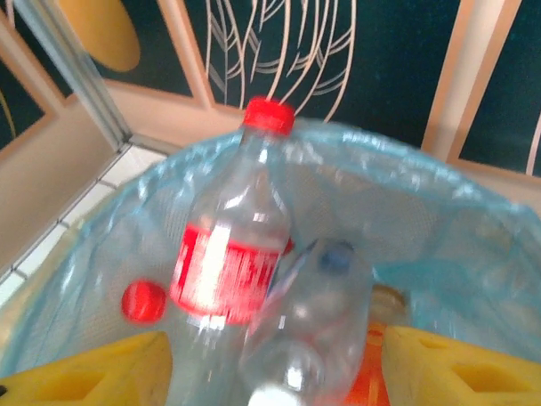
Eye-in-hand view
Is the robot's tool lined up with the red label @ 222,275, allowing 2 centimeters of error?
(1) Yes (2) No
=> (2)
how much distance between gripper fingers and the light-blue bag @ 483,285
(1) 13.8 centimeters (2) 47.3 centimeters (3) 25.6 centimeters
=> (1)
Camera distance of the red label @ 222,275?
(1) 29.8 centimeters (2) 19.6 centimeters
=> (2)
